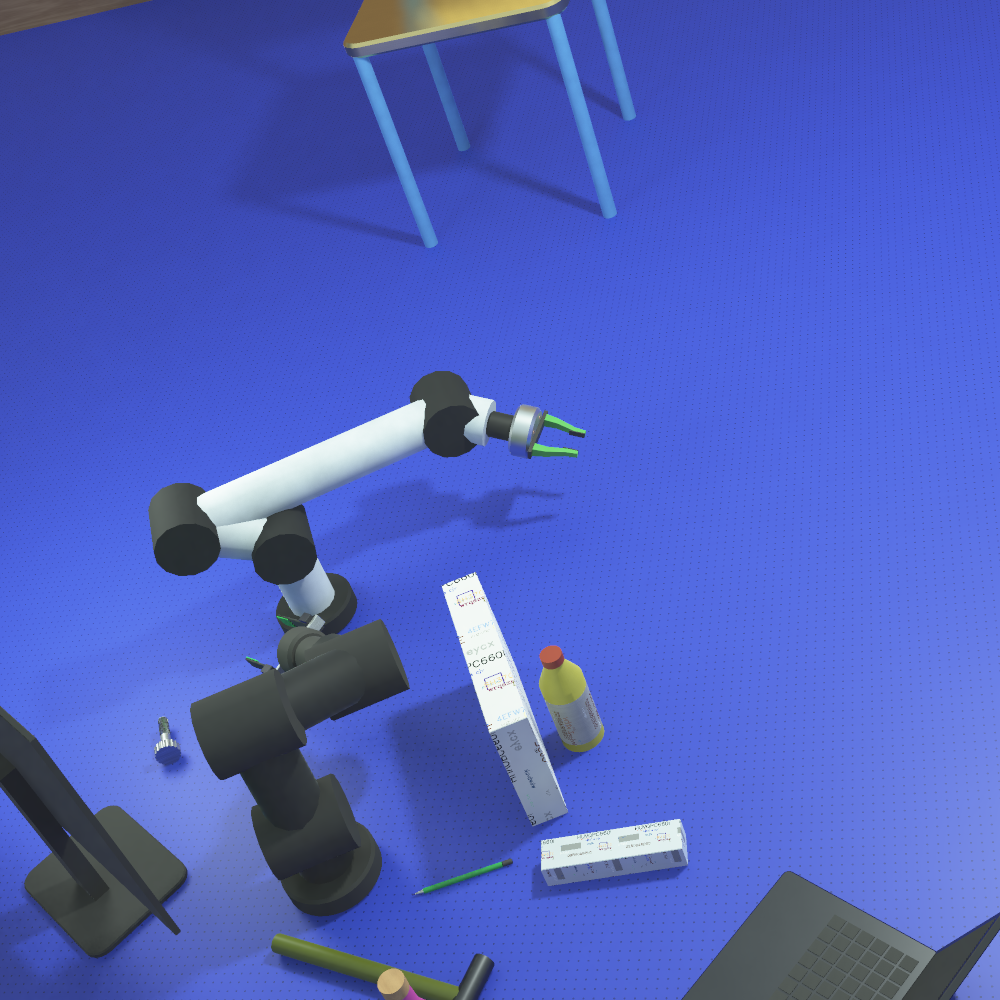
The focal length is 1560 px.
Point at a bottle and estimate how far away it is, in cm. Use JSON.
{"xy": [569, 701], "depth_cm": 203.5}
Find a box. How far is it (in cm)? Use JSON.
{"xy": [504, 700], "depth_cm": 194.0}
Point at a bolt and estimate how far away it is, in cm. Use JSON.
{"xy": [166, 745], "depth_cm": 229.1}
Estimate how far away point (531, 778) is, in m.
1.976
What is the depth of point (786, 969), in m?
1.763
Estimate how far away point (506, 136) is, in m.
3.467
